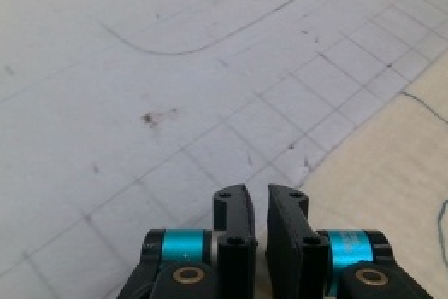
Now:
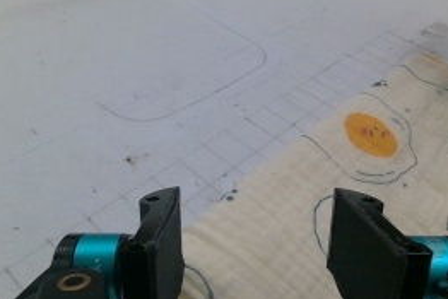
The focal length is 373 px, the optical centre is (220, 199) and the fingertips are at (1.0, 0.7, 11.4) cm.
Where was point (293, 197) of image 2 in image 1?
[401, 198]
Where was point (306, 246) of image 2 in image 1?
[434, 286]
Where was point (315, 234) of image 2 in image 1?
[445, 264]
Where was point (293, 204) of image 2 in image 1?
[402, 210]
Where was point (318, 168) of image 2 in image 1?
[436, 147]
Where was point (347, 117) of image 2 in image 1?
out of view
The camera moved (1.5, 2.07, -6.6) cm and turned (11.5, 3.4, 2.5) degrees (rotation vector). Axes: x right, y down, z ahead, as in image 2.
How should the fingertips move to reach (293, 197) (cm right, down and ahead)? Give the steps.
Same point in image 1: (401, 198)
Lens distortion: small
With the camera's turn undone = (401, 198) rotated by (-11.5, -3.4, -2.5) degrees = (379, 265)
Disparity in x = 379 - 293 = 86 px
Pixels from centre = 379 - 220 = 159 px
Depth = (focal length * move right - pixels from centre * move ahead) / disparity = (373 * 1.5 - 159 * (-6.6)) / 86 = (559.5 - (-1049.4)) / 86 = 1608.9 / 86 = 18.7 cm
Right of the camera = (x - centre x) * depth / focal length = (293 - 220) * 18.7 / 373 = 3.7 cm
Down from the camera = (y - centre y) * depth / focal length = (197 - 199) * 18.7 / 373 = -0.1 cm
Offset = (right, down, depth) - fingertips = (3.7, -0.1, 18.7) - (1.0, 0.7, 11.4) = (2.7, -0.8, 7.3) cm
Between the fingers? no
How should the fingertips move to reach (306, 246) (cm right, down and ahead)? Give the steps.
Same point in image 1: (434, 286)
Lens distortion: small
With the camera's turn undone = (434, 286) rotated by (-11.5, -3.4, -2.5) degrees = (424, 356)
Disparity in x = 424 - 306 = 118 px
Pixels from centre = 424 - 220 = 204 px
Depth = (focal length * move right - pixels from centre * move ahead) / disparity = (373 * 1.5 - 204 * (-6.6)) / 118 = (559.5 - (-1346.4)) / 118 = 1905.9 / 118 = 16.2 cm
Right of the camera = (x - centre x) * depth / focal length = (306 - 220) * 16.2 / 373 = 3.7 cm
Down from the camera = (y - centre y) * depth / focal length = (246 - 199) * 16.2 / 373 = 2.0 cm
Offset = (right, down, depth) - fingertips = (3.7, 2.0, 16.2) - (1.0, 0.7, 11.4) = (2.7, 1.3, 4.8) cm
Between the fingers? no
